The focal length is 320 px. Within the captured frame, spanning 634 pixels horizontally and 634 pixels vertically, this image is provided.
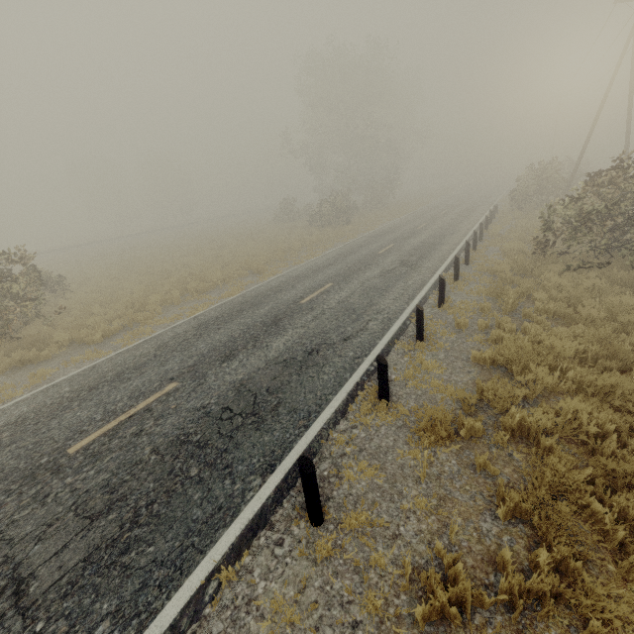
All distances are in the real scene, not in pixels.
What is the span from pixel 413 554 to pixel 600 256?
45.6 feet

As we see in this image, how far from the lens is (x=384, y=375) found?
19.0 ft

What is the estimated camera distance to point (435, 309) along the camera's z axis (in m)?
9.95

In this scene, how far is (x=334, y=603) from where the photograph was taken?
3355 mm

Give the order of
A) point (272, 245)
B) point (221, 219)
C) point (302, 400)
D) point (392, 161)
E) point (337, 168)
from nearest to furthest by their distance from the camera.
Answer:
point (302, 400) → point (272, 245) → point (337, 168) → point (392, 161) → point (221, 219)

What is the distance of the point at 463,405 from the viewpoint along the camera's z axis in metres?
5.64

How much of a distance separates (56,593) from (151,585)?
1060 millimetres

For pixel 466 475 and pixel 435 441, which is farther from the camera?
pixel 435 441

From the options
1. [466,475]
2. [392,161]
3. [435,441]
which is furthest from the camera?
[392,161]

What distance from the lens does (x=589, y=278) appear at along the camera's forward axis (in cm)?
1027

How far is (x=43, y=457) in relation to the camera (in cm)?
555

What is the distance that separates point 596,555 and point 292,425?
4132 mm

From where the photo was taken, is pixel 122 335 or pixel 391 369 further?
pixel 122 335

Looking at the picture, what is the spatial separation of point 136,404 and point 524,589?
690cm

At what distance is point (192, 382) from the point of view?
720cm

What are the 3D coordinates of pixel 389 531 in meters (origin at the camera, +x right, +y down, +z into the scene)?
(0.91, 2.68, 3.96)

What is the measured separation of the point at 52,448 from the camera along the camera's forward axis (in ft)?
18.8

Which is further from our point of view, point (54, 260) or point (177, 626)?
point (54, 260)

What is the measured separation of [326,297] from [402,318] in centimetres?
312

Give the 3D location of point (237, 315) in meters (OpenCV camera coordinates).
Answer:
(-2.74, -0.05, 10.91)

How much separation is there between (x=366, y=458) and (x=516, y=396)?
272cm

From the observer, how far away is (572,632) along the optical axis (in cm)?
297
